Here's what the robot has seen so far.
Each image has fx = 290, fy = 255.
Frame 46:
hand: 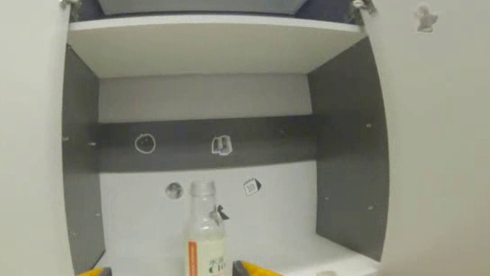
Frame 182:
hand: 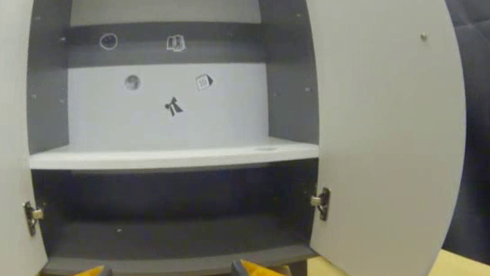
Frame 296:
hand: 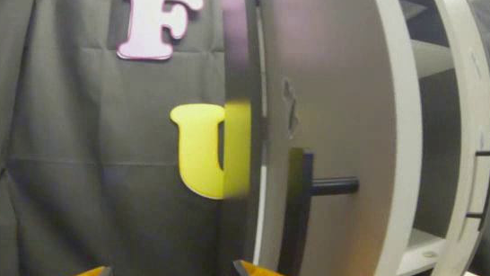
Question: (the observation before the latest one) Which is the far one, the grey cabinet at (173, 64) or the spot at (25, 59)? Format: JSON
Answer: {"answer": "grey cabinet at (173, 64)"}

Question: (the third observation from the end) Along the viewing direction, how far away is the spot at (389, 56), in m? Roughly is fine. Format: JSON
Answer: {"answer_m": 0.40}

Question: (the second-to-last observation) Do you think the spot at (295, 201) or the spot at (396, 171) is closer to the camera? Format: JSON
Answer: {"answer": "spot at (396, 171)"}

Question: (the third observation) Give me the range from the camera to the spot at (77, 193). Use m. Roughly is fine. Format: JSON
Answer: {"answer_m": 0.70}

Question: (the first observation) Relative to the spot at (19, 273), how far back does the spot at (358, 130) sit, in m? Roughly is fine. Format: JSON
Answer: {"answer_m": 0.34}

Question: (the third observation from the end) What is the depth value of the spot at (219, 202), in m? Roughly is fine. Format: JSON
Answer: {"answer_m": 0.61}

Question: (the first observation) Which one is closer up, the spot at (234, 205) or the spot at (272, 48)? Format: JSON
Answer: {"answer": "spot at (272, 48)"}

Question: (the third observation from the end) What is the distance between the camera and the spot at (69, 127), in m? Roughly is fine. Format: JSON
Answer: {"answer_m": 0.37}

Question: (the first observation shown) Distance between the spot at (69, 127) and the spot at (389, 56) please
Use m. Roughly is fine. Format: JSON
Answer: {"answer_m": 0.51}

